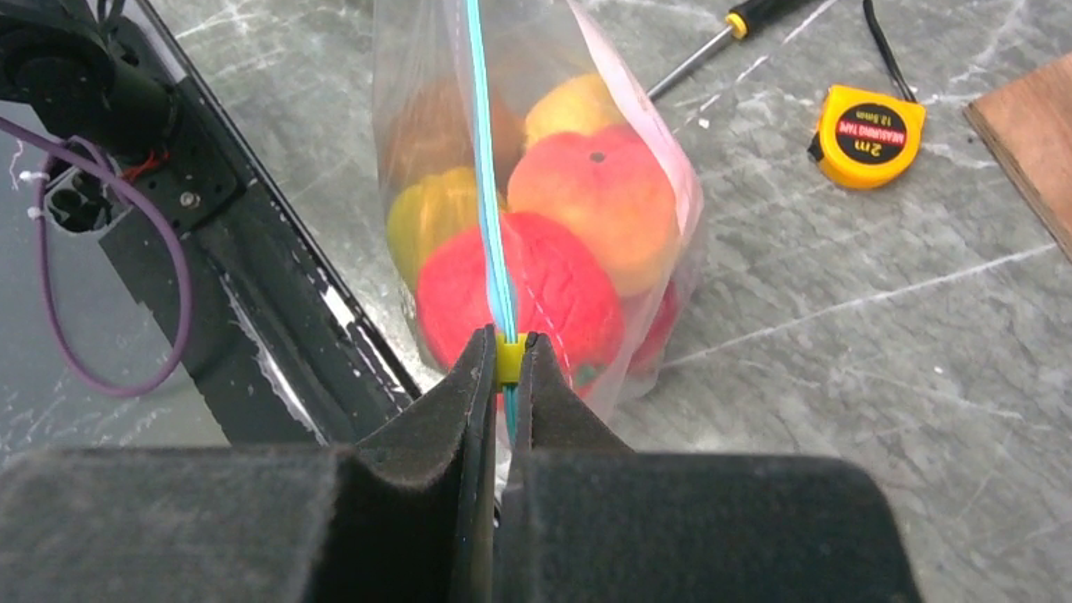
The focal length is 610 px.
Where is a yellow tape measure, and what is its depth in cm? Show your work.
Location: (863, 149)
Opposite edges: (835, 85), (923, 119)
Span in the image = √((923 − 835)² + (119 − 85)²) = 94 px
Physical span ≈ 5.4 cm
Distance = focal length × physical span / span in the image = 610 × 5.4 / 94 = 35.0 cm
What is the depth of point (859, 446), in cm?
34.2
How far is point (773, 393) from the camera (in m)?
0.356
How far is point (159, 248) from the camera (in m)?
0.442
